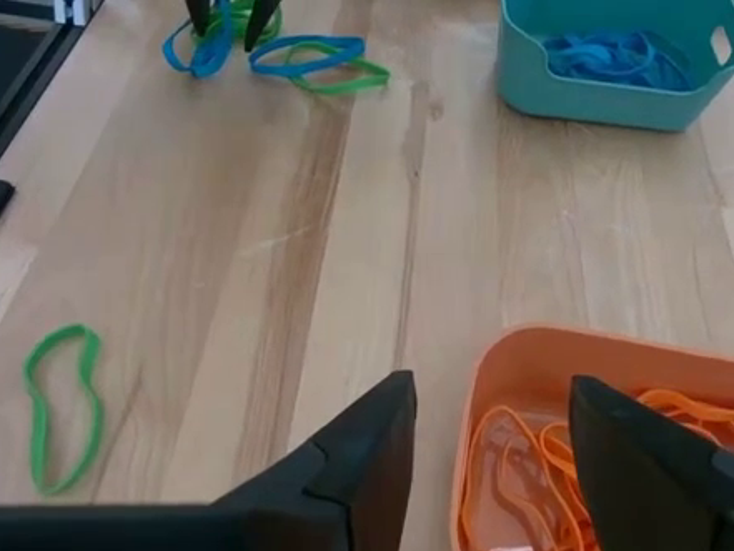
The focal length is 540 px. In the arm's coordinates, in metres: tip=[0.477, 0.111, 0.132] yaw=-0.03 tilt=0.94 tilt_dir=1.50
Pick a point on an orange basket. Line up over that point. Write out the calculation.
Orange basket: at (531, 363)
Going straight down, the gripper lands at: (465, 493)
Error right in the image ≈ 0.029 m
Error up in the image ≈ 0.056 m
Image right, in the arm's axes = (cos(yaw), sin(yaw)) = (cos(-0.03), sin(-0.03)) = (1.000, -0.030)
Image up, in the arm's axes = (-sin(yaw), cos(yaw)) = (0.030, 1.000)
Move = error right × image right + error up × image up = 0.029 × (1.000, -0.030) + 0.056 × (0.030, 1.000) = (0.031, 0.055) m
Goal = tip + move = (0.477, 0.111) + (0.031, 0.055) = (0.508, 0.166) m
Length of the move = √(0.031² + 0.055²) = 0.063 m
Already lined up (within 0.02 m)? 0.063 ≥ 0.02, so no
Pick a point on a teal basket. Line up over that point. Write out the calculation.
Teal basket: at (694, 25)
Going straight down, the gripper lands at: (465, 493)
Error right in the image ≈ 0.165 m
Error up in the image ≈ 0.321 m
Image right, in the arm's axes = (cos(yaw), sin(yaw)) = (cos(-0.03), sin(-0.03)) = (1.000, -0.030)
Image up, in the arm's axes = (-sin(yaw), cos(yaw)) = (0.030, 1.000)
Move = error right × image right + error up × image up = 0.165 × (1.000, -0.030) + 0.321 × (0.030, 1.000) = (0.175, 0.316) m
Goal = tip + move = (0.477, 0.111) + (0.175, 0.316) = (0.652, 0.427) m
Length of the move = √(0.175² + 0.316²) = 0.361 m
Already lined up (within 0.02 m)? 0.361 ≥ 0.02, so no
